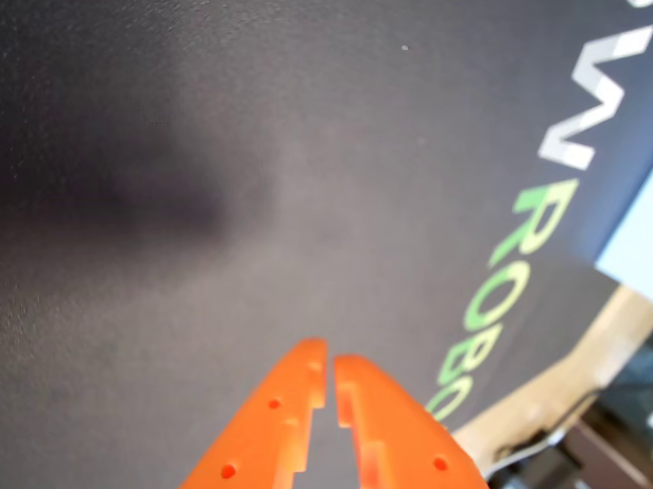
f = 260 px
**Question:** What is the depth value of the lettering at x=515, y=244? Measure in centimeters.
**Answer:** 28.4 cm

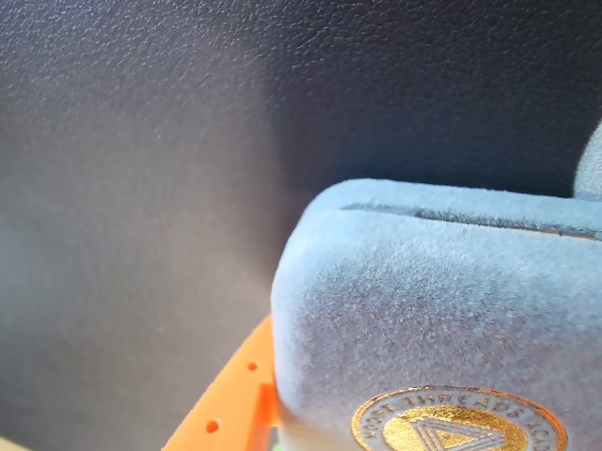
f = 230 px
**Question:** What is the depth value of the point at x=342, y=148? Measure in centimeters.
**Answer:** 8.3 cm

